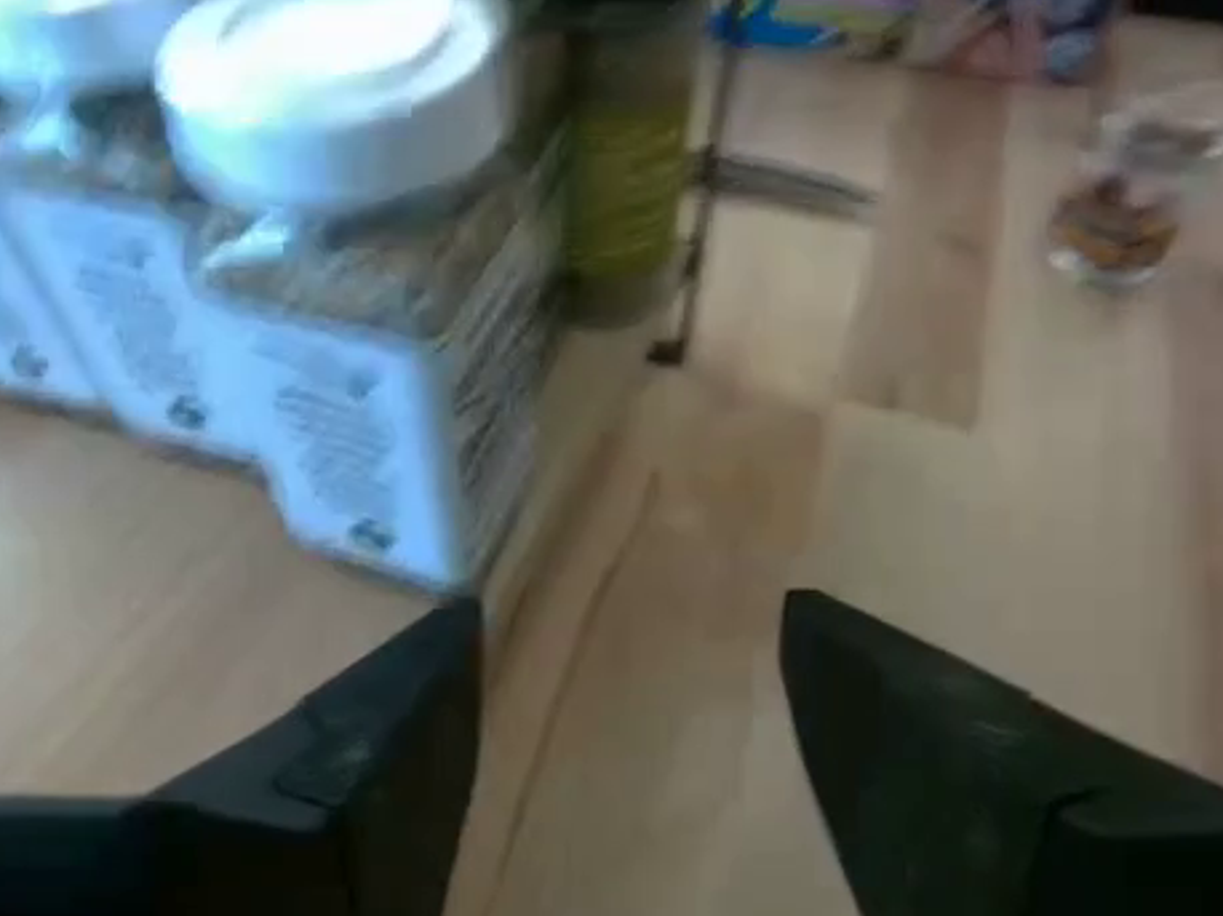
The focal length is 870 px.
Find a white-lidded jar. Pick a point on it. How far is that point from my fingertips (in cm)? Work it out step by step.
Where the fingertips would meet: pixel (625, 629), depth ≈ 11.0 cm
White-lidded jar: pixel (335, 86), depth ≈ 11.6 cm
Ahead = object depth − fingertip depth = 11.6 − 11.0 = 0.6 cm
Right of the fingertips ≈ -3.8 cm
Down from the fingertips ≈ -7.2 cm
Distance = √(ahead² + right² + down²) = √(0.6² + (-3.8)² + (-7.2)²) = 8.2 cm
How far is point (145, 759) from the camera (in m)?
0.152
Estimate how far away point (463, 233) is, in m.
0.145
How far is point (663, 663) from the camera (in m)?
0.222
